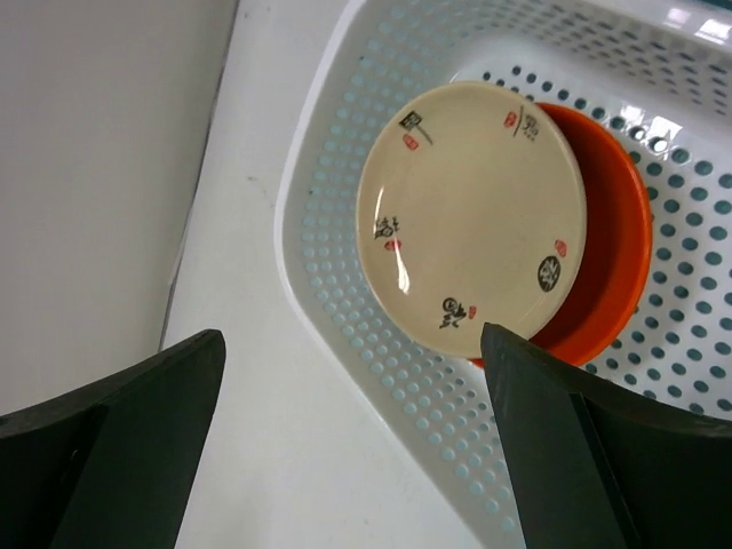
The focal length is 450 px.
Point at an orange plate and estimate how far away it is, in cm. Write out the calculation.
Pixel: (612, 246)
Edges: (589, 361), (597, 123)
Size in the image = √((597 - 589)² + (361 - 123)²) = 238 px
Physical size ≈ 11.3 cm
Depth = focal length · physical size / size in the image = 450 · 11.3 / 238 = 21.4 cm
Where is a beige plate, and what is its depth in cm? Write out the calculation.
Pixel: (469, 212)
Edges: (471, 81), (471, 358)
Size in the image = 358 - 81 = 277 px
Physical size ≈ 15.0 cm
Depth = focal length · physical size / size in the image = 450 · 15.0 / 277 = 24.4 cm
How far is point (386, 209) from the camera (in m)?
0.294
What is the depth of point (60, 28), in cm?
45.1
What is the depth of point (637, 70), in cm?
20.6
